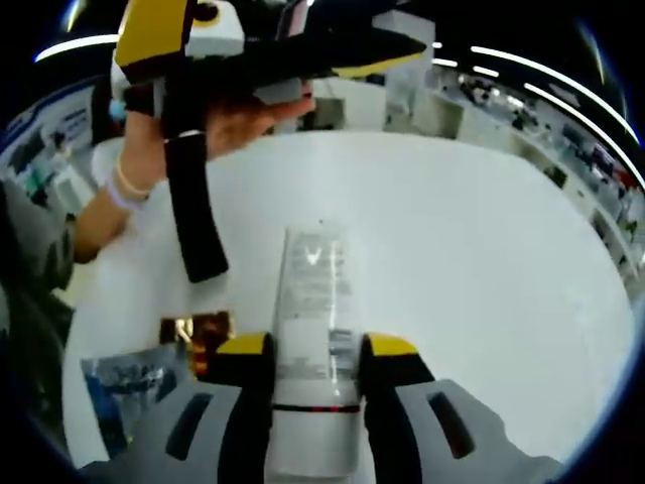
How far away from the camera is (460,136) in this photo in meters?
2.10

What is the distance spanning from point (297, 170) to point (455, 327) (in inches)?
9.67

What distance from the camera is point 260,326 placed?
0.12 meters

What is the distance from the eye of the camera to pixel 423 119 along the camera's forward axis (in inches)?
103.69

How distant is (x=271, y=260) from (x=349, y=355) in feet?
0.32

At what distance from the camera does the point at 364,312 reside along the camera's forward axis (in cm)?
13.2

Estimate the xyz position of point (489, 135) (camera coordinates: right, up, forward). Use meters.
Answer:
(1.937, 1.216, 1.650)

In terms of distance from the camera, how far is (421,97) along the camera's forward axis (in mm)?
2500

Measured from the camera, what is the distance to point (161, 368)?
94 mm

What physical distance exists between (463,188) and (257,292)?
0.30 meters

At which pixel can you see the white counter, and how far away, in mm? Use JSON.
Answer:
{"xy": [484, 272], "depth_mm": 151}

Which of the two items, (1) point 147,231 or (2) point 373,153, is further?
(2) point 373,153

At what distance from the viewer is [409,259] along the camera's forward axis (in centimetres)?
16.4

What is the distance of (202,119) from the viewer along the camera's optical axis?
11.5 centimetres

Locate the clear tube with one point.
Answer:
(314,303)

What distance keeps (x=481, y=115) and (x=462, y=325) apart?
2.82m

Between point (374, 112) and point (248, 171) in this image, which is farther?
point (374, 112)

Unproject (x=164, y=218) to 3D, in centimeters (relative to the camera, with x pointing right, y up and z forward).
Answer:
(-18.3, 2.8, 20.4)

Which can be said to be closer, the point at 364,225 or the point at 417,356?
the point at 417,356
